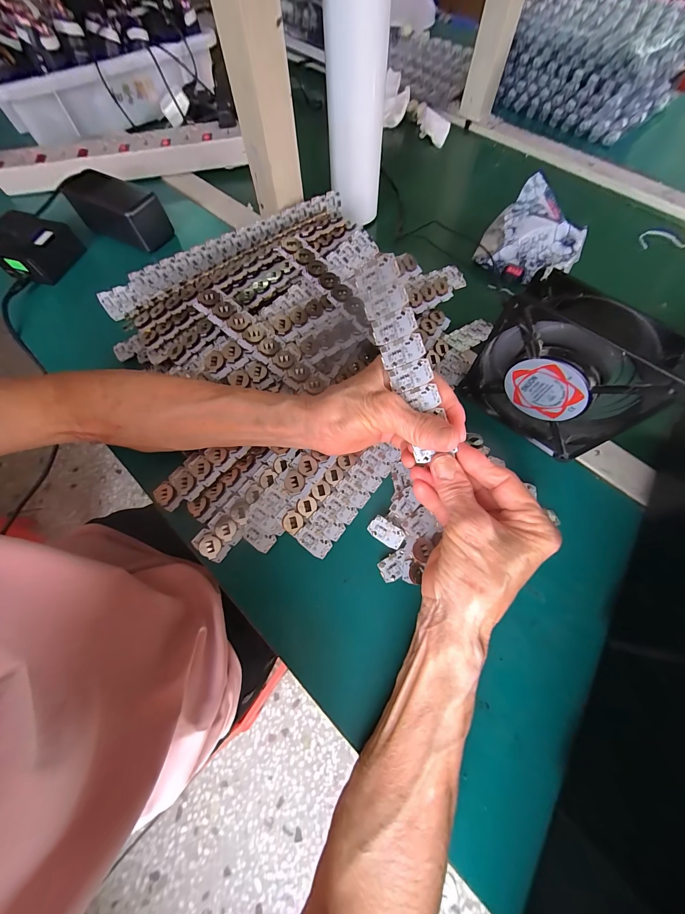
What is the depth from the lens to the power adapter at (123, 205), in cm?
40.2
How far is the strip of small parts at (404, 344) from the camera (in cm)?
21.5
